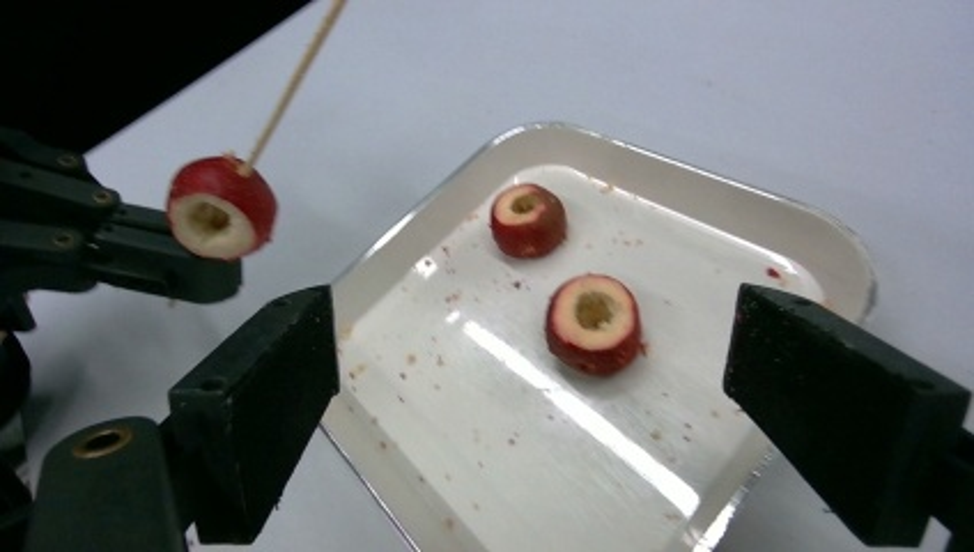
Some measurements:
Query: Give your best guess for how wide the cored red fruit slice @ 593,327 is. (in cm)
Result: 2.7 cm
Query: From this vantage point, how far off is the white tray, in cm?
Result: 15.2 cm
Query: How far is it from the cored red fruit slice @ 593,327 over to the white tray @ 515,454, in cm?
Result: 4.5 cm
